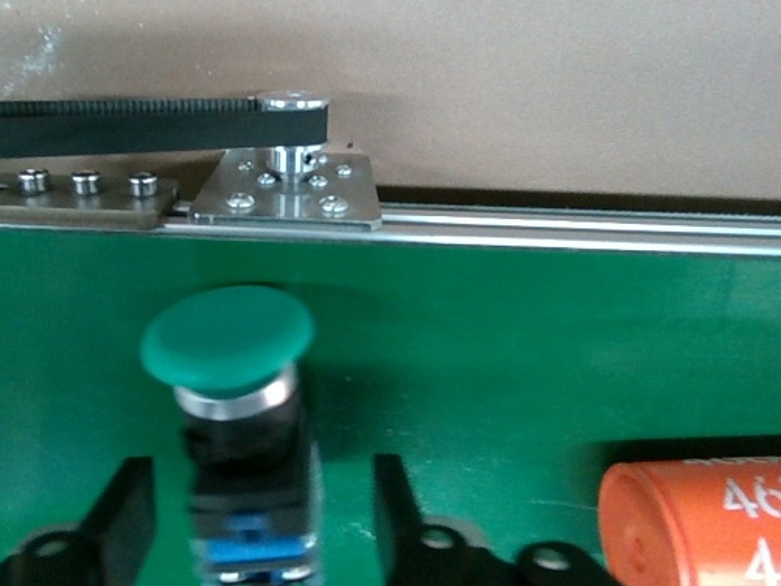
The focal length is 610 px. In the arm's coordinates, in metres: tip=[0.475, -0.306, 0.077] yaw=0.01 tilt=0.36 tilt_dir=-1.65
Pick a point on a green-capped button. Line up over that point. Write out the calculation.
Green-capped button: at (220, 344)
Where the gripper would land: (264, 484)
Offset right in the picture ≈ -0.009 m
Offset up in the picture ≈ 0.046 m
Picture right, in the arm's axes = (cos(yaw), sin(yaw)) = (cos(0.01), sin(0.01)) = (1.000, 0.010)
Picture up, in the arm's axes = (-sin(yaw), cos(yaw)) = (-0.010, 1.000)
Move = offset right × picture right + offset up × picture up = -0.009 × (1.000, 0.010) + 0.046 × (-0.010, 1.000) = (-0.009, 0.046) m
Goal = tip + move = (0.475, -0.306) + (-0.009, 0.046) = (0.466, -0.260) m
Distance to move = √((-0.009)² + 0.046²) = 0.047 m
Lined up before moving (within 0.02 m)? 0.047 ≥ 0.02, so no
